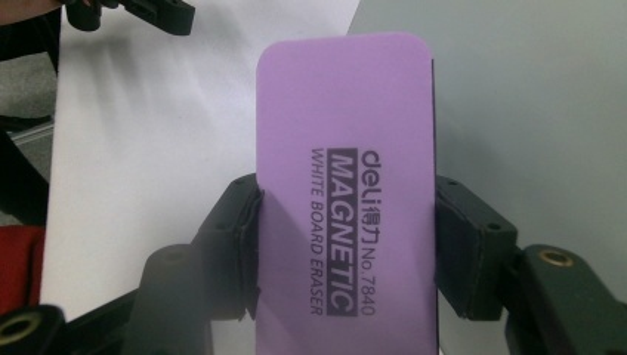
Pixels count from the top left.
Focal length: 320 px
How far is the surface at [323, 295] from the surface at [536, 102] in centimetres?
9.3
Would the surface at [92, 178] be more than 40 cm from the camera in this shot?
No.
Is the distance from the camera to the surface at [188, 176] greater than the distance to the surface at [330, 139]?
Yes.
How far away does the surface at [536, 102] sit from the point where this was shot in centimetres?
10.6
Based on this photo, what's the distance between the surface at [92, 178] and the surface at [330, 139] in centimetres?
20.2
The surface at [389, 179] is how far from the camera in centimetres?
8.6
